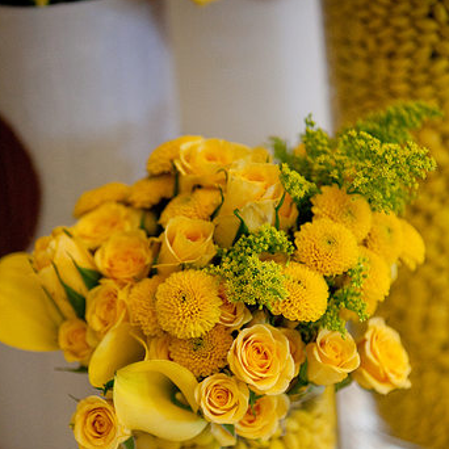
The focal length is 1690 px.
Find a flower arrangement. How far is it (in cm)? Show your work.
Position in the image: (225, 281)
Endpoints: (12, 344), (429, 167)
Span in the image = sqrt((429 - 12)**2 + (344 - 167)**2) = 453 px
Real span ~ 22.6 cm
Depth = focal length * real span / span in the image = 1690 * 22.6 / 453 = 84.3 cm
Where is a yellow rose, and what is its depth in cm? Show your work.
Position in the image: (62, 267)
Endpoints: (57, 227), (68, 317)
Span in the image = sqrt((68 - 57)**2 + (317 - 227)**2) = 91 px
Real span ~ 4.6 cm
Depth = focal length * real span / span in the image = 1690 * 4.6 / 91 = 85.4 cm
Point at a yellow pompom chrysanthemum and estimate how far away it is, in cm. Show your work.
Position in the image: (188, 303)
Endpoints: (173, 335), (202, 271)
Span in the image = sqrt((202 - 173)**2 + (335 - 271)**2) = 70 px
Real span ~ 3.4 cm
Depth = focal length * real span / span in the image = 1690 * 3.4 / 70 = 82.1 cm
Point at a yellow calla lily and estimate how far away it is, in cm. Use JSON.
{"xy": [19, 306], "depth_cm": 89.4}
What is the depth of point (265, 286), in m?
0.80
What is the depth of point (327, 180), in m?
0.85
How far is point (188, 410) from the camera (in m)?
0.84
